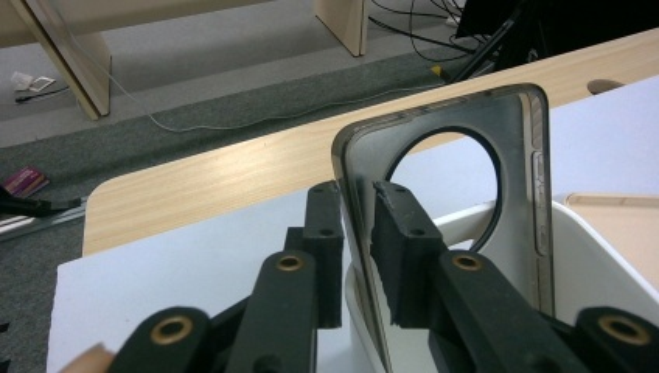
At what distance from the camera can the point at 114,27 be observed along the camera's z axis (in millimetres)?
1235

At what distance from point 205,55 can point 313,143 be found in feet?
5.57

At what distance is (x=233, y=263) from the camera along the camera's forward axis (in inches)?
8.90

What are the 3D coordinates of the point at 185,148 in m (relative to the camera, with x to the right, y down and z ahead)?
(-0.554, -0.149, 1.300)

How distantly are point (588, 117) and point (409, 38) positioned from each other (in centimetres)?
168.3

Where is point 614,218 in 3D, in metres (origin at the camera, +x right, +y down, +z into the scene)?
(0.207, 0.023, 0.243)

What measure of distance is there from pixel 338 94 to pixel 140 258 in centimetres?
136.4

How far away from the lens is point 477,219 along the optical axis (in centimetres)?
13.1

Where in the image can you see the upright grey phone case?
(457, 210)

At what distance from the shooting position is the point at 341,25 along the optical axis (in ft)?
5.67

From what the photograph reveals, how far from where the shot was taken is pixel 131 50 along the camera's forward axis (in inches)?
71.13

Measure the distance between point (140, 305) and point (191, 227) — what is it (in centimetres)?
6.0

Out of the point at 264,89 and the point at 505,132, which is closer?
the point at 505,132

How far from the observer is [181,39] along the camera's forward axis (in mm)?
1878

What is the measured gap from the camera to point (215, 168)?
1.023 ft

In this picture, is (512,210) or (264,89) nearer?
(512,210)

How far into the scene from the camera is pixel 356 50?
66.18 inches

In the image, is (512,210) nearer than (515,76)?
Yes
